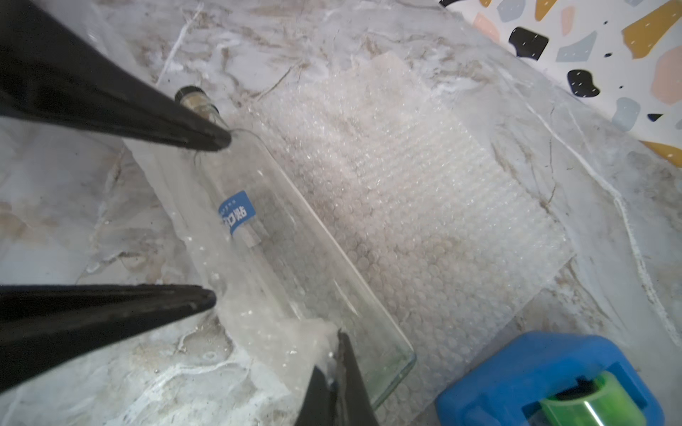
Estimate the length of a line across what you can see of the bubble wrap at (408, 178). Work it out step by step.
Physical size ≈ 32.0 cm
Edge pixels: (360, 66), (481, 348)
Size in the image = sqrt((481 - 360)^2 + (348 - 66)^2) = 307 px
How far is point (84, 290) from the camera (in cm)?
7.9
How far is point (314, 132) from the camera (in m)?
0.264
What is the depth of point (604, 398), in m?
0.135
